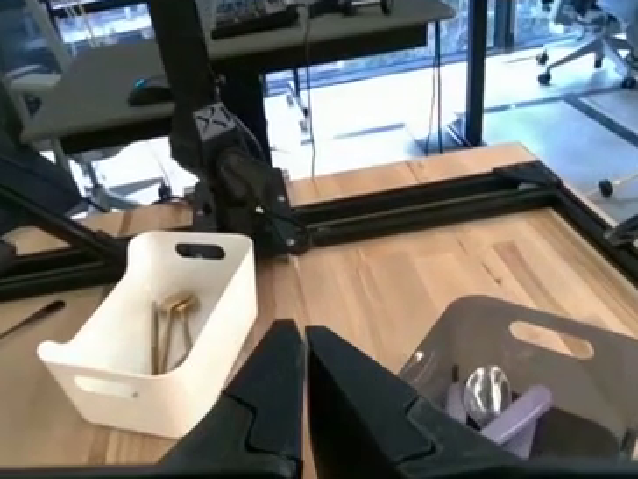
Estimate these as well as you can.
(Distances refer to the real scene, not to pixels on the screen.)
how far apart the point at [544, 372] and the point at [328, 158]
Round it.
Roughly 2.43 metres in a straight line.

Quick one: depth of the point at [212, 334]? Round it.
Somewhere near 0.46 metres.

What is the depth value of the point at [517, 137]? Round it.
2.87 metres, roughly.

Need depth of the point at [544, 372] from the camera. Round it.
About 0.44 metres.

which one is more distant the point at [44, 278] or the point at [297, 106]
Farther: the point at [297, 106]

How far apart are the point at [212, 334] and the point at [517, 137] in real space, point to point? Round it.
Somewhere around 2.69 metres.

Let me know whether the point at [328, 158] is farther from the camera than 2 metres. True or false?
true

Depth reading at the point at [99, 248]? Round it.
About 0.63 metres.

